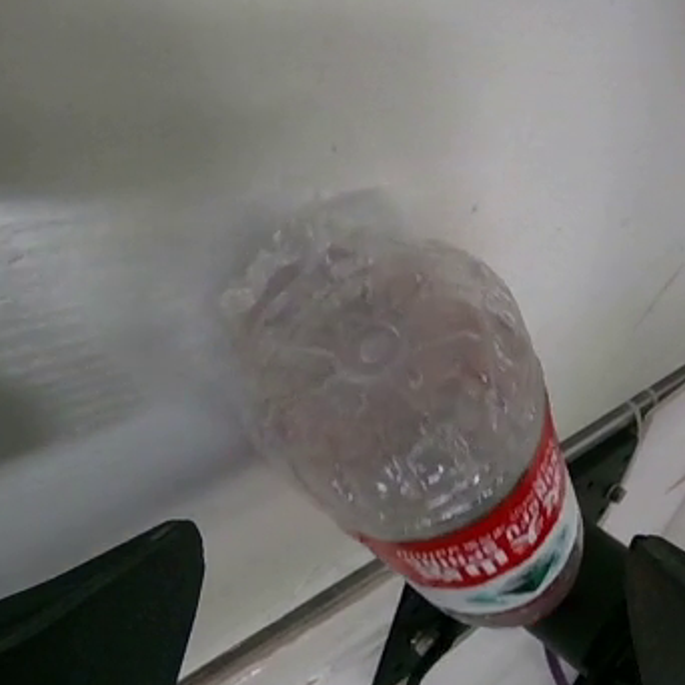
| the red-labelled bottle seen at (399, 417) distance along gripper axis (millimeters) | 23 |
